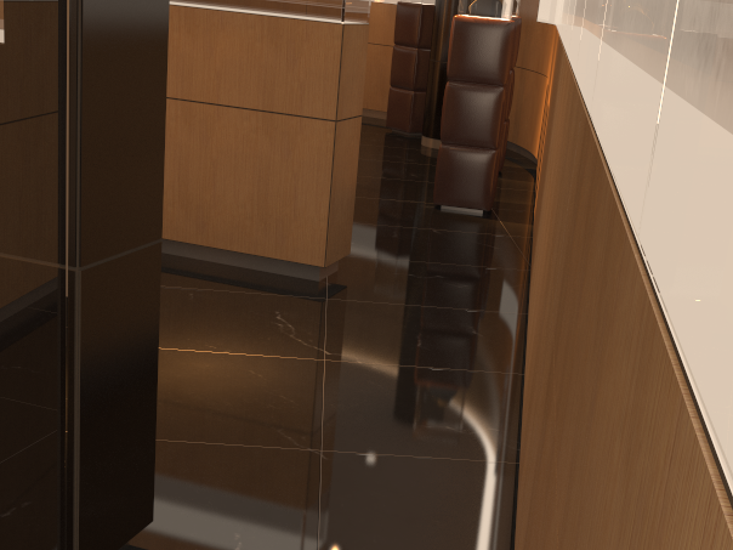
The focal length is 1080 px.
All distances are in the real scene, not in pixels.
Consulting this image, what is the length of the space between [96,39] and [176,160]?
12.4 ft

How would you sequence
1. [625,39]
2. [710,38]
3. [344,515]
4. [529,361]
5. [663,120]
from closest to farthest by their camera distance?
1. [710,38]
2. [663,120]
3. [625,39]
4. [344,515]
5. [529,361]

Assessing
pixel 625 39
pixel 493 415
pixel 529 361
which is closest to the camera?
pixel 625 39

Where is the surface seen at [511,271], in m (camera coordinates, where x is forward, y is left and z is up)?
(6.88, -0.93, 0.02)

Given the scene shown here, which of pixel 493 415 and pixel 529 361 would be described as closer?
pixel 529 361

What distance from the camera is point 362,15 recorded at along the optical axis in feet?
19.8

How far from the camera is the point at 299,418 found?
4.27 m

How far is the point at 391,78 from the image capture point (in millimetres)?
12882

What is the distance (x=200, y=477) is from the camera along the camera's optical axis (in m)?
3.69

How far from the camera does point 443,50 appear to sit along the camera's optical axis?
11.7 metres

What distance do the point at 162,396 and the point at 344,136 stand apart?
2.24m

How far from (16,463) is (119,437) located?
50 centimetres

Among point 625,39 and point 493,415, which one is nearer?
point 625,39

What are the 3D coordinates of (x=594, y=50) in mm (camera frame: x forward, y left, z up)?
(2457, -518, 510)

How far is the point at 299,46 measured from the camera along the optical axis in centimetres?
592

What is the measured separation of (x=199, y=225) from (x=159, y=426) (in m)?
2.46

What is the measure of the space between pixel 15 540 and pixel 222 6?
13.3 ft

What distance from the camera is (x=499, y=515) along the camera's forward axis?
3.60m

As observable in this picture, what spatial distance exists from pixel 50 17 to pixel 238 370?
250 cm

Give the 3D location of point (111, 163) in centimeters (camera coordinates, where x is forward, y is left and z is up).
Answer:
(273, 64, 28)

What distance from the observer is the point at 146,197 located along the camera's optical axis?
115 inches

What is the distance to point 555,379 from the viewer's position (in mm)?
2163

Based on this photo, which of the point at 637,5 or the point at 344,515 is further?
the point at 344,515
